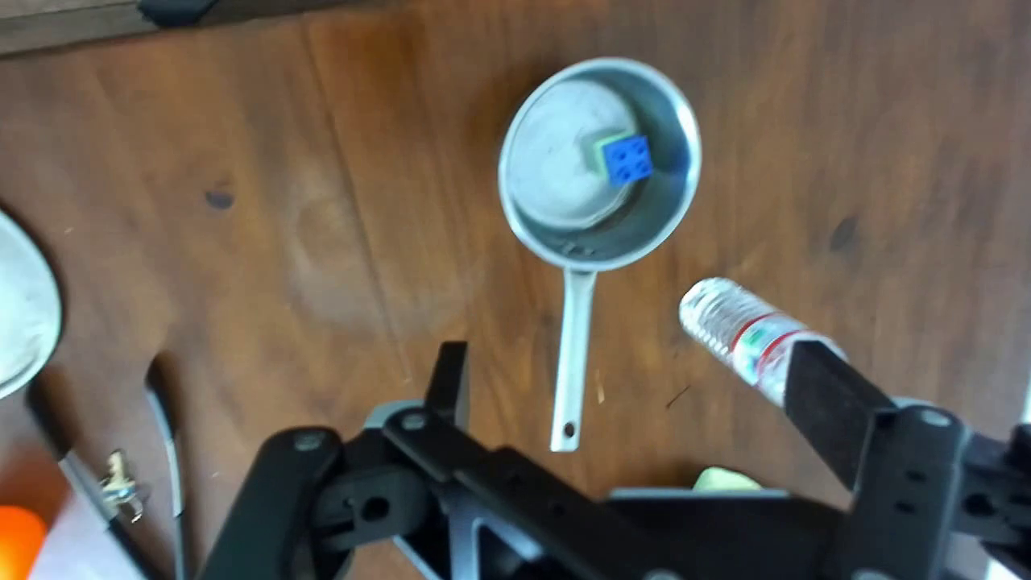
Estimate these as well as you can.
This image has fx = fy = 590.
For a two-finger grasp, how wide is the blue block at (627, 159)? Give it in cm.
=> Best guess: 3.8 centimetres.
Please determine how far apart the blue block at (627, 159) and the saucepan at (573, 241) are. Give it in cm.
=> About 8.0 centimetres apart.
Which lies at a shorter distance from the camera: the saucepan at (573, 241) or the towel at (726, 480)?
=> It's the saucepan.
